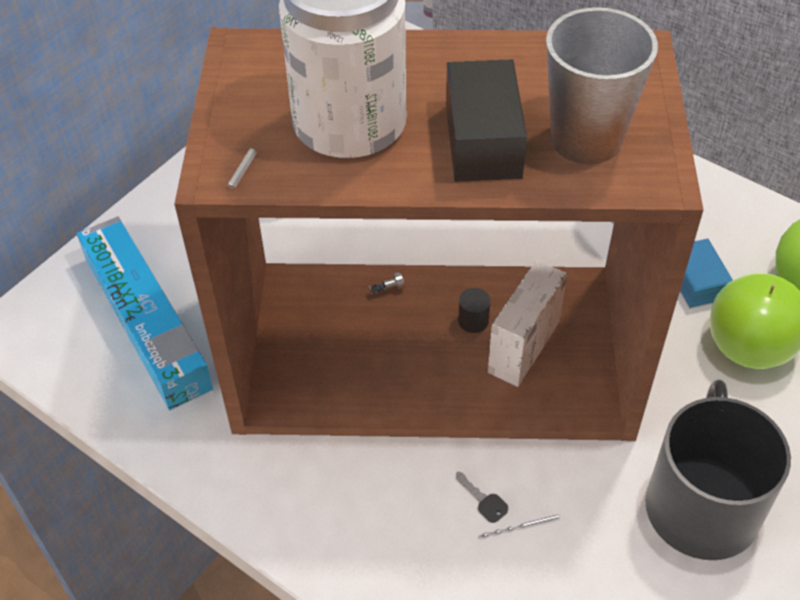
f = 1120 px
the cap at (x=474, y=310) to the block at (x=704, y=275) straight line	21 centimeters
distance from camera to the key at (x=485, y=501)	89 centimeters
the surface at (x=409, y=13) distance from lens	260 centimeters
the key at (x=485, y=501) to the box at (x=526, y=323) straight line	15 centimeters
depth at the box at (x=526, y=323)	91 centimeters
